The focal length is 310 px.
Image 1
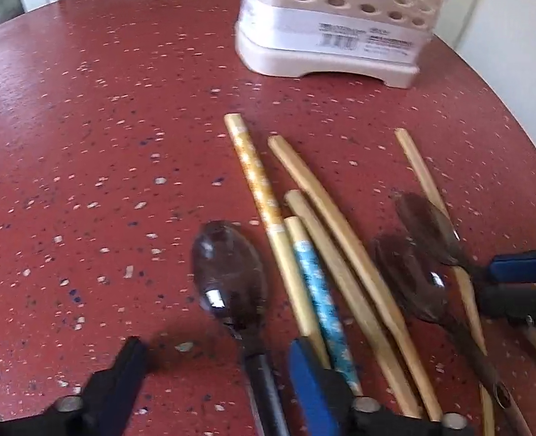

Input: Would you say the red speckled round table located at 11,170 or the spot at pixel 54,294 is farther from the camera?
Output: That would be the red speckled round table located at 11,170.
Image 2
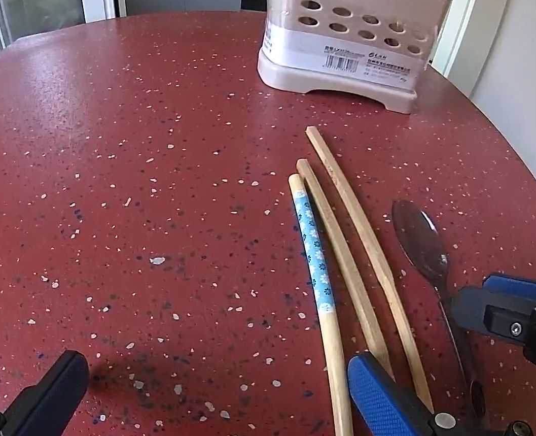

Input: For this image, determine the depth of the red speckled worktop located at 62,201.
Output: Close to 148 mm.
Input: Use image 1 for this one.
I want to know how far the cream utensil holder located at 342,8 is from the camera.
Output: Around 174 mm.
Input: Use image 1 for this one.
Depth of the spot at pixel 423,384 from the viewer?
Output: Depth: 116 mm.
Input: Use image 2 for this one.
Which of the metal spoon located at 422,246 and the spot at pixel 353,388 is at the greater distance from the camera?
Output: The metal spoon located at 422,246, I'd say.
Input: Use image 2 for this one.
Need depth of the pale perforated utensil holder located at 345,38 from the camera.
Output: 222 mm or so.
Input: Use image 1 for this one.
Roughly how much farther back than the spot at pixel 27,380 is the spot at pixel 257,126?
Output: Just about 92 mm.
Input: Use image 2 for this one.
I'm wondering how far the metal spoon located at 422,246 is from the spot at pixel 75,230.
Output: Straight line: 189 mm.
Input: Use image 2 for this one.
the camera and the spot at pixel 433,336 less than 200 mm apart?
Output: Yes
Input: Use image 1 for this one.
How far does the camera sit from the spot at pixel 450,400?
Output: 118 mm from the camera.
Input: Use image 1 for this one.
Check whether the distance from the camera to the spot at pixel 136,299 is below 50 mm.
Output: No
